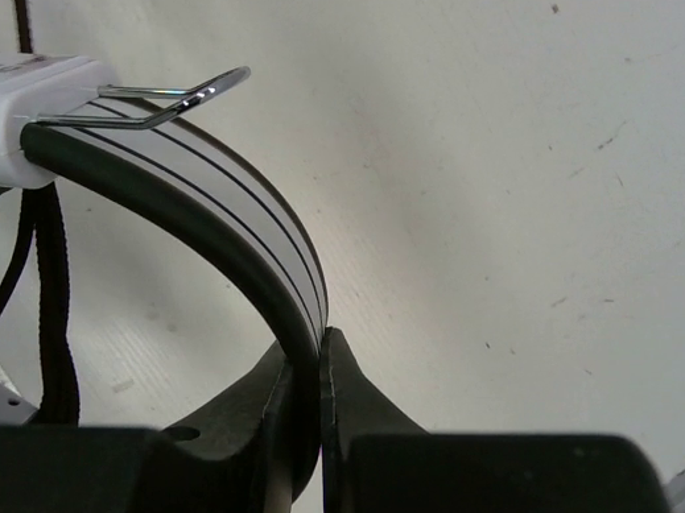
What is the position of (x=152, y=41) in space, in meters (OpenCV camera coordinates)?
(-0.129, -0.146, 0.355)

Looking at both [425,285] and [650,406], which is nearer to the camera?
[425,285]

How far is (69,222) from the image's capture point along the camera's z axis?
34.3 cm

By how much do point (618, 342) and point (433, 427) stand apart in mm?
170

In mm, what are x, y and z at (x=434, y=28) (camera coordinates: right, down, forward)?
(69, -170, 394)

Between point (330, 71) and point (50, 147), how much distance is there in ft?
1.021

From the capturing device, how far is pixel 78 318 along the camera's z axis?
34.3 cm

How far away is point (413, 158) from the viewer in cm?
38.9

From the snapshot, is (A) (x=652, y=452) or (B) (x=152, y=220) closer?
(B) (x=152, y=220)

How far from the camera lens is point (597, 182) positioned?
1.372ft

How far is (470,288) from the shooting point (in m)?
0.396

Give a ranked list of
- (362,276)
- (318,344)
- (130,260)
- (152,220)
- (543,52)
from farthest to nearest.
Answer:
(543,52) → (362,276) → (130,260) → (318,344) → (152,220)

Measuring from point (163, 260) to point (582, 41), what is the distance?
0.363 metres

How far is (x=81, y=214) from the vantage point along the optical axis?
34.5 centimetres

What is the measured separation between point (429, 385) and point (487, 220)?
0.438 ft

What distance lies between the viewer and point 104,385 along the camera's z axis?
0.345 meters

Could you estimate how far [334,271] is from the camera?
0.377m

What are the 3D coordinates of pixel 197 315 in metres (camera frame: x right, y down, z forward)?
(-0.101, 0.042, 0.358)

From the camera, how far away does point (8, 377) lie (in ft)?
1.097

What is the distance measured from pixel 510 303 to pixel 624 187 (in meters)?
0.137

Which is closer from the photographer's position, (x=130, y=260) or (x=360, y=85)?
(x=130, y=260)

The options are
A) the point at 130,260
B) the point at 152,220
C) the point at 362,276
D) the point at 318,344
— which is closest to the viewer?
the point at 152,220

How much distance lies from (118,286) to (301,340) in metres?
0.279
